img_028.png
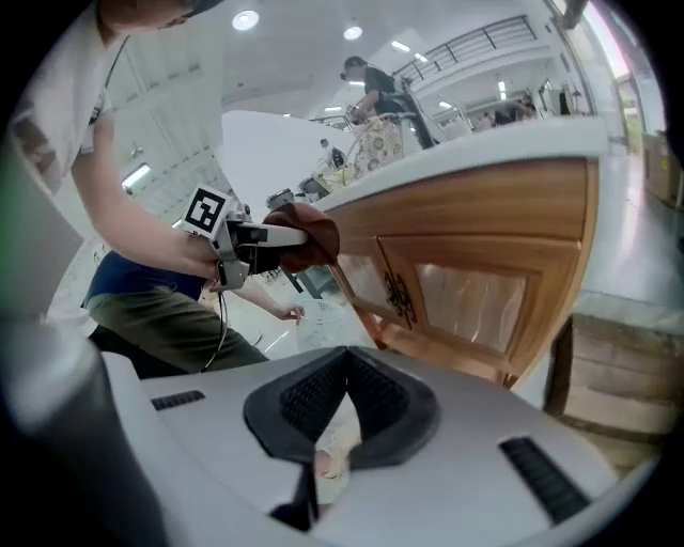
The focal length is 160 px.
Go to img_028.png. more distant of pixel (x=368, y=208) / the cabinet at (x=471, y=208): pixel (x=368, y=208)
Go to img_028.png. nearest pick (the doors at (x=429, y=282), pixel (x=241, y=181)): the doors at (x=429, y=282)
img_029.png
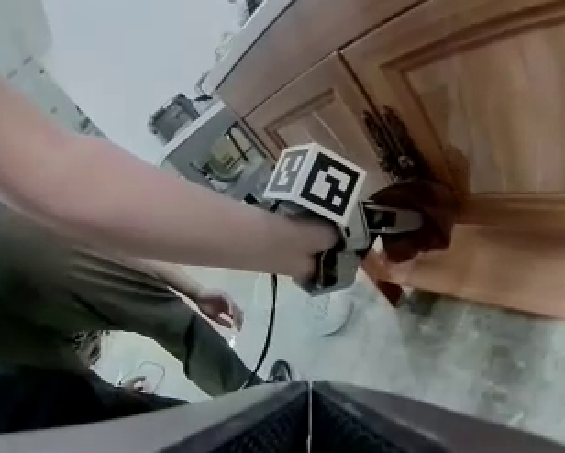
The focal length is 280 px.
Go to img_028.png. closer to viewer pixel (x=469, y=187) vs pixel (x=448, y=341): pixel (x=469, y=187)
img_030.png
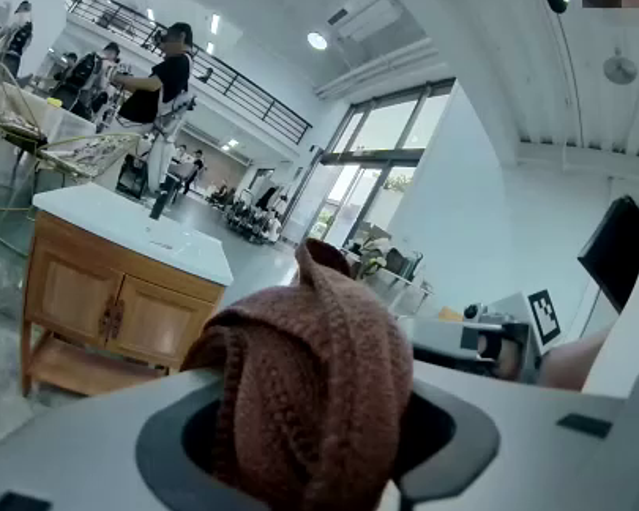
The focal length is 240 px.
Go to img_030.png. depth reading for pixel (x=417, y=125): 143 in
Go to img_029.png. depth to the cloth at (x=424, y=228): 13 in
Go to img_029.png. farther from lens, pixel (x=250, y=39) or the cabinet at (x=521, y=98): pixel (x=250, y=39)
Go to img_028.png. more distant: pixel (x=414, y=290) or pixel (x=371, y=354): pixel (x=414, y=290)
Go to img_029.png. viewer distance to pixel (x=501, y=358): 18 in
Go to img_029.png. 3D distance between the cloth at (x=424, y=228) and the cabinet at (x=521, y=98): 8 in
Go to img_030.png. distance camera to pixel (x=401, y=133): 149 in
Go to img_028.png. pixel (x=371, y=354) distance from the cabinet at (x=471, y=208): 7 in
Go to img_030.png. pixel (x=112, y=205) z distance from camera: 26 in
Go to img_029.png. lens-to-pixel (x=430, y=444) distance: 2 in
